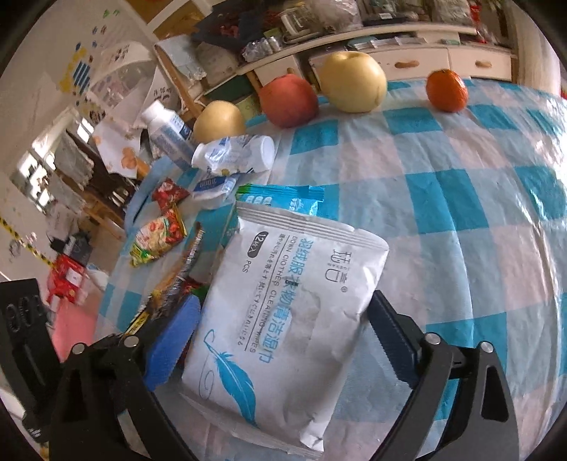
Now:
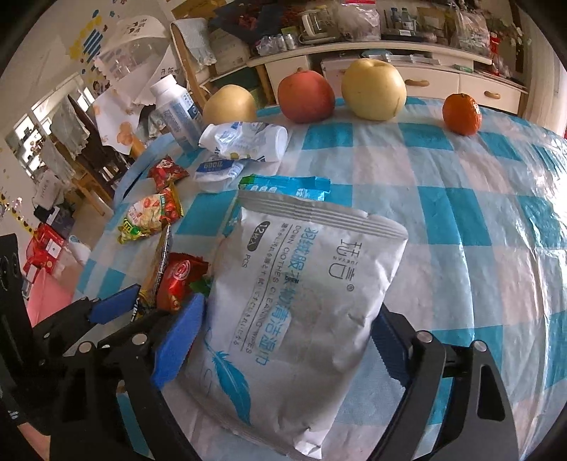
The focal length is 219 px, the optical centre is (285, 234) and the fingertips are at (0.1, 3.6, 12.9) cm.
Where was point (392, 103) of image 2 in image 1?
[372, 93]
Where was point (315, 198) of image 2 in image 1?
[308, 208]
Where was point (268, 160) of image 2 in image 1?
[257, 171]
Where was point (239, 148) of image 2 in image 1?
[229, 164]
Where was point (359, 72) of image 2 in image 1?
[334, 67]
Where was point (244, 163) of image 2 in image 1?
[236, 177]
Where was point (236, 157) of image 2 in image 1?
[227, 173]
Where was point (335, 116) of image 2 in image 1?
[320, 115]
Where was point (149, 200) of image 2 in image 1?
[154, 223]
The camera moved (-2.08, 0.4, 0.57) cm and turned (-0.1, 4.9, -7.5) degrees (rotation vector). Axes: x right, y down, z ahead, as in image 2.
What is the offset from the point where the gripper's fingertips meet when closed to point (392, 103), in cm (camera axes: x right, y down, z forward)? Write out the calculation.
Same point in image 1: (372, 93)
Lens distortion: too large to triangulate
Depth by eye ≈ 18.7 cm
Right of the camera ≈ 11.7 cm
Down from the camera ≈ -14.5 cm
From the fingertips = (right, down, depth) - fingertips = (11.7, -14.5, 18.7) - (0.1, 3.6, 12.9) = (11.6, -18.1, 5.8) cm
If I closed now, would that point be between the fingertips? no
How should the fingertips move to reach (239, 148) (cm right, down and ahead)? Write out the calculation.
Same point in image 1: (229, 164)
Lens distortion: small
Corrected for the turn = (229, 164) rotated by (0.1, -4.9, 7.5) degrees = (219, 154)
Parallax in x = 219 - 239 = -20 px
Pixels from centre = 219 - 285 = -66 px
Depth = (focal length × move right - pixels from centre × move ahead) / parallax = (219 × (-2.08) - (-66) × 0.57) / (-20) = (-455.52 - (-37.62)) / (-20) = -417.9 / (-20) = 20.9 cm
Right of the camera ≈ -4.7 cm
Down from the camera ≈ -8.8 cm
From the fingertips = (right, down, depth) - fingertips = (-4.7, -8.8, 20.9) - (0.1, 3.6, 12.9) = (-4.8, -12.4, 8.0) cm
If I closed now, would that point be between the fingertips? no
